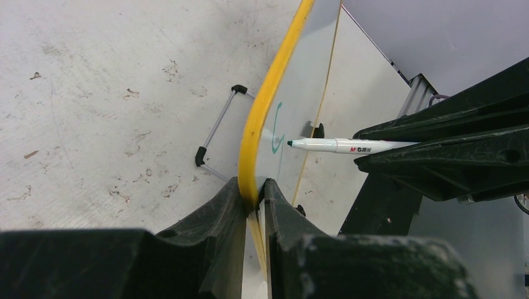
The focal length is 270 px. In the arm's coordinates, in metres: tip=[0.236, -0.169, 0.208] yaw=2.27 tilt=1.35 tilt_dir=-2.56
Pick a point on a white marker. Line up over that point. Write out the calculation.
White marker: at (340, 146)
Going straight down, the gripper lands at: (253, 183)
Gap right in the image ~ 0.054 m
Gap up in the image ~ 0.030 m
Image right, in the arm's axes = (cos(yaw), sin(yaw)) = (cos(2.27), sin(2.27)) = (-0.644, 0.765)
Image up, in the arm's axes = (-sin(yaw), cos(yaw)) = (-0.765, -0.644)
Move = gap right * image right + gap up * image up = 0.054 * (-0.644, 0.765) + 0.030 * (-0.765, -0.644) = (-0.058, 0.022) m
Goal = tip + move = (0.236, -0.169) + (-0.058, 0.022) = (0.178, -0.147) m
Distance to move = sqrt((-0.058)**2 + 0.022**2) = 0.062 m
Already lined up (within 0.02 m)? 0.062 >= 0.02, so no
